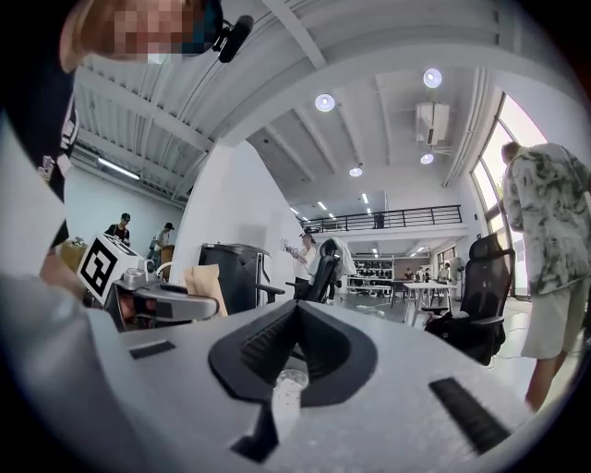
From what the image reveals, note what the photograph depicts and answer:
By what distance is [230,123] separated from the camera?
56.79 inches

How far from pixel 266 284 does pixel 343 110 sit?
546.7 cm

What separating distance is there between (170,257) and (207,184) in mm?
1489

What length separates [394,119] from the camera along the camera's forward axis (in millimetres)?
3289

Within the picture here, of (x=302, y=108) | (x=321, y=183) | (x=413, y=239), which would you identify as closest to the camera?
(x=302, y=108)

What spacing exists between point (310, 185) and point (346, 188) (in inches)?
79.13

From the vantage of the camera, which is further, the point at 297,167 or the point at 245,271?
the point at 297,167

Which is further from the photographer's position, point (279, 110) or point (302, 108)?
point (302, 108)

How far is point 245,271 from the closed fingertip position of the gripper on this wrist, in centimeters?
126.6

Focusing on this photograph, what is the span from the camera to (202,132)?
5.135 feet

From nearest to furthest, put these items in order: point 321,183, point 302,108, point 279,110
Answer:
point 279,110 → point 302,108 → point 321,183

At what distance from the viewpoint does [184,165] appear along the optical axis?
7.352ft

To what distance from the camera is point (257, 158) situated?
3241 mm

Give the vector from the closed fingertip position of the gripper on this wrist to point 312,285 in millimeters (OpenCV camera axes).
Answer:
(127, 361, 945)

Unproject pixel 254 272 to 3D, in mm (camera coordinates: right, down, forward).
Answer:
(-429, 394, 1324)

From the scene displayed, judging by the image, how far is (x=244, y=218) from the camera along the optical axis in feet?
8.741

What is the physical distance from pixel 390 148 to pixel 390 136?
57.3 cm

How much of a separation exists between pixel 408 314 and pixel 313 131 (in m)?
6.493

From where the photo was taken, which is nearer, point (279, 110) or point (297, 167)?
point (279, 110)

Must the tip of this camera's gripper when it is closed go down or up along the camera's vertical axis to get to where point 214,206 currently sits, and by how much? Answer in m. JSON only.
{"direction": "up", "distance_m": 0.348}

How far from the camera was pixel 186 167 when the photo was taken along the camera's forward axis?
7.541 ft

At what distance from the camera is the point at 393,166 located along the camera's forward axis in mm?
5212

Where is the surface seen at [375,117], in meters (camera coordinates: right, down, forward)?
(2.687, -3.961, 3.593)

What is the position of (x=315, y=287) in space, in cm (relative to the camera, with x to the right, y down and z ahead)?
(12.8, 39.2, 94.3)

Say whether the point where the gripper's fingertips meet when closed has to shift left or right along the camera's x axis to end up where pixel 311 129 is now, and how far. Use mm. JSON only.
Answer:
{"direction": "right", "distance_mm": 556}

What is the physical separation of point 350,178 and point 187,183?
6632 mm

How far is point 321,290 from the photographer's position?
40.22 inches
